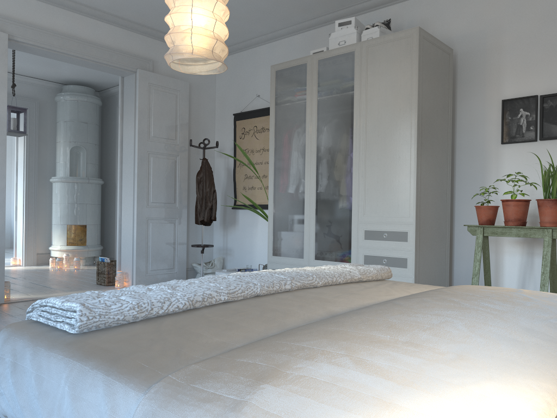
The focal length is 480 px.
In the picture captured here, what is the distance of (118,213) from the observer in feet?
17.6

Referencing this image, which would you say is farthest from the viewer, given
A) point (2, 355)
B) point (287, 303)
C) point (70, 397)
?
point (287, 303)

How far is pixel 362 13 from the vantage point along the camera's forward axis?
458 cm

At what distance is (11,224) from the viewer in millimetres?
10738

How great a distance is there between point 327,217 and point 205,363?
232 inches

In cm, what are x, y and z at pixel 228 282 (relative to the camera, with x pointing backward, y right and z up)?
(-150, -16, -20)

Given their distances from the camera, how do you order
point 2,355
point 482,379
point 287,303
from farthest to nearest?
point 287,303, point 2,355, point 482,379

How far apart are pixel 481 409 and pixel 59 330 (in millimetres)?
954

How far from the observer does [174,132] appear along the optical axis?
5.46 meters

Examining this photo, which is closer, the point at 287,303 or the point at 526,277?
the point at 287,303

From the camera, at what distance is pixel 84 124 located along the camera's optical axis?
7.29 metres

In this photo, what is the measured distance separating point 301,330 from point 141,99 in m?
4.65

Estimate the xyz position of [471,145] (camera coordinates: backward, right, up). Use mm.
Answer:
(-3904, 1561, 589)

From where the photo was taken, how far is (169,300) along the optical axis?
1272 mm

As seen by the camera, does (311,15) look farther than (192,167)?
No

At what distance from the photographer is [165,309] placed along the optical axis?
124cm

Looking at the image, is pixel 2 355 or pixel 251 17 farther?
pixel 251 17

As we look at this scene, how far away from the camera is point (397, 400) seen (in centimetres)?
67

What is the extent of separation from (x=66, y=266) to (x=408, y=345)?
23.1 feet

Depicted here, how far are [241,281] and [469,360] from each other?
863mm

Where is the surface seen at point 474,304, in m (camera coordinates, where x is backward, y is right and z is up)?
(-1.13, 0.46, -0.20)

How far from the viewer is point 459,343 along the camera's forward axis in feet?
2.80

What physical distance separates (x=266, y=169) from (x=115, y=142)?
11.6 ft
